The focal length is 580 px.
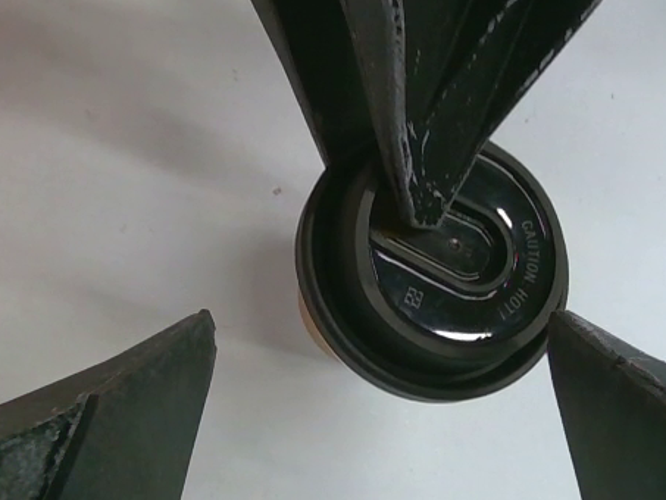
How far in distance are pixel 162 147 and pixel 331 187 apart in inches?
5.15

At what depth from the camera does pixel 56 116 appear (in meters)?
0.257

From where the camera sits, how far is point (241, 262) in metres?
0.259

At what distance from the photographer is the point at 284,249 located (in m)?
0.264

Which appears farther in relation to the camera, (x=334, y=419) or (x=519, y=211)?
(x=334, y=419)

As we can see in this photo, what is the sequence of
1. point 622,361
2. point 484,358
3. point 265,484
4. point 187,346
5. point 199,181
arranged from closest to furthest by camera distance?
point 622,361
point 187,346
point 484,358
point 265,484
point 199,181

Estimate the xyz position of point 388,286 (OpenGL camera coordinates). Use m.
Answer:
(0.015, -0.010, -0.152)

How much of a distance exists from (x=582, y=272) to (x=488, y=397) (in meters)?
0.087

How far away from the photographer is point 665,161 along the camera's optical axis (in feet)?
1.059

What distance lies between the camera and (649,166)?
319 millimetres

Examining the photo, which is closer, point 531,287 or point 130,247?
point 531,287

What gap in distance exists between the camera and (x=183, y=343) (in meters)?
0.130

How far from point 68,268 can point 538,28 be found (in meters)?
0.202

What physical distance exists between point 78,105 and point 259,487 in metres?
0.181

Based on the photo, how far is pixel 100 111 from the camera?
0.261 meters

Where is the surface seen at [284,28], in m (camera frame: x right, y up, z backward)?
(-0.012, 0.054, -0.141)

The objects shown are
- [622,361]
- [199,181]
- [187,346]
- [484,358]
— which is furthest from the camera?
[199,181]

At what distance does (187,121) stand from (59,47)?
6.2cm

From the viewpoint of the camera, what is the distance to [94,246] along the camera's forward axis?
0.248 meters

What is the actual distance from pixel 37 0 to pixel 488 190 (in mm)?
222

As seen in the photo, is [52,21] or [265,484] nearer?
[265,484]

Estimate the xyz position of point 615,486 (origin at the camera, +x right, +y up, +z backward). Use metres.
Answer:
(0.053, -0.044, -0.102)

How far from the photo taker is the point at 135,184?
0.257 meters
